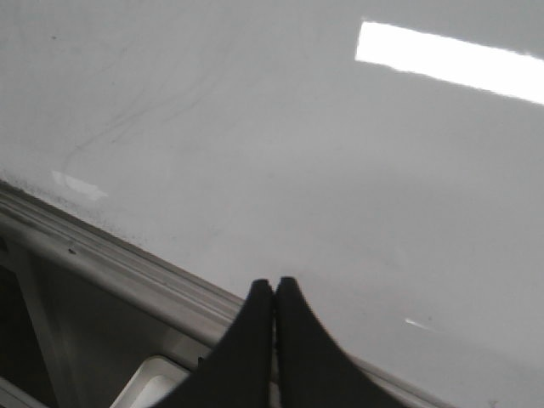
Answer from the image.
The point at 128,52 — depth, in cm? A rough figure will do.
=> approx. 20 cm
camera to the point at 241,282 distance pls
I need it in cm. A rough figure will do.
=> approx. 17 cm
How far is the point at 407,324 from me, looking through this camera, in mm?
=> approx. 157 mm
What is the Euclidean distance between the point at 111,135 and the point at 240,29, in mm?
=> approx. 78 mm
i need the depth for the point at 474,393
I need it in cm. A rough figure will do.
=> approx. 15 cm
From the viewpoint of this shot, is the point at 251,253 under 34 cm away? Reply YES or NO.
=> YES
